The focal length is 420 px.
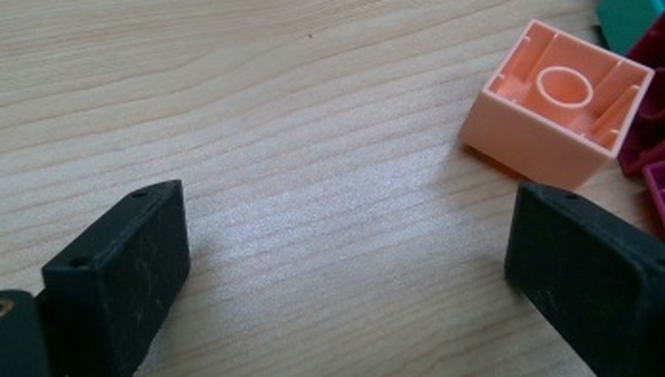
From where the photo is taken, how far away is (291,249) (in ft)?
0.342

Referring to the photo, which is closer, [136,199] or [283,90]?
[136,199]

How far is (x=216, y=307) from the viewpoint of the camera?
97 millimetres

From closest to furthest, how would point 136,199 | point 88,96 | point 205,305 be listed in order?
1. point 136,199
2. point 205,305
3. point 88,96

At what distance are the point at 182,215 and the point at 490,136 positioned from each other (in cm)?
7.8

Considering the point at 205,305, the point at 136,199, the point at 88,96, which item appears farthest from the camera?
the point at 88,96

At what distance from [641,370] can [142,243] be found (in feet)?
0.259

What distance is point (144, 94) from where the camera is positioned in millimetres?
124

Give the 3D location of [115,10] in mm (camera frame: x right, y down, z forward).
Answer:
(-77, -63, 140)

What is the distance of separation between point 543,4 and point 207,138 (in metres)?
0.128

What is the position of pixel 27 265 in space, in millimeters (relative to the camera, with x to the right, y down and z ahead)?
(-76, 19, 98)

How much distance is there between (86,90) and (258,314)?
88mm

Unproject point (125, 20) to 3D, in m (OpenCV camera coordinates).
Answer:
(-0.072, -0.059, 0.139)

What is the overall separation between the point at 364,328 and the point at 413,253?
0.074ft

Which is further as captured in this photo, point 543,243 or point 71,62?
point 71,62

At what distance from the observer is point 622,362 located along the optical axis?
64 mm

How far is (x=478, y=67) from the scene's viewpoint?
136 millimetres

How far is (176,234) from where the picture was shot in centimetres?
8.3

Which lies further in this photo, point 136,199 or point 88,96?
point 88,96

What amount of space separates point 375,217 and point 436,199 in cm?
1.8

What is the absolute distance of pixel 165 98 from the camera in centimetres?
12.4

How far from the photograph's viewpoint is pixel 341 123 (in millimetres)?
123

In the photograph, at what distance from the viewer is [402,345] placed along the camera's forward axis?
0.096m
